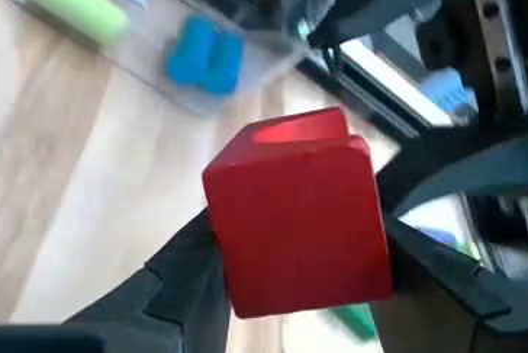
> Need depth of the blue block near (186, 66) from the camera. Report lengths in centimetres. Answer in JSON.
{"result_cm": 36.2}
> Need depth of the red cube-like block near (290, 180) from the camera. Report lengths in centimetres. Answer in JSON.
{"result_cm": 8.2}
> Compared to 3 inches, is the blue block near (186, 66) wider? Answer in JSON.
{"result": false}
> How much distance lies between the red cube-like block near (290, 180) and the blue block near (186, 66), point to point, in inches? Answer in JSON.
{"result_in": 11.6}
